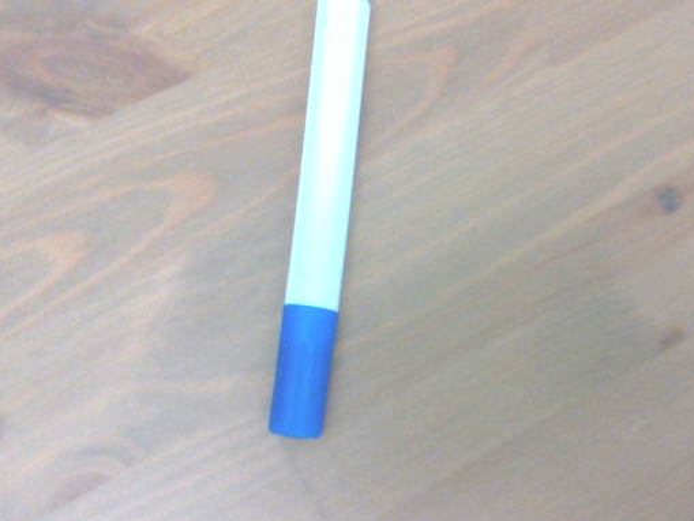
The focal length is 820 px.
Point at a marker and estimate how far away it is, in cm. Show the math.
Pixel: (310, 317)
Endpoints: (296, 214), (349, 220)
Apparent span = √((349 − 296)² + (220 − 214)²) = 53 px
Physical span ≈ 1.4 cm
Distance from the camera = focal length × physical span / apparent span = 820 × 1.4 / 53 = 21.7 cm
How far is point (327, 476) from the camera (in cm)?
22.8
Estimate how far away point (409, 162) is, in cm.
24.5
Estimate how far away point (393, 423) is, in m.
0.233
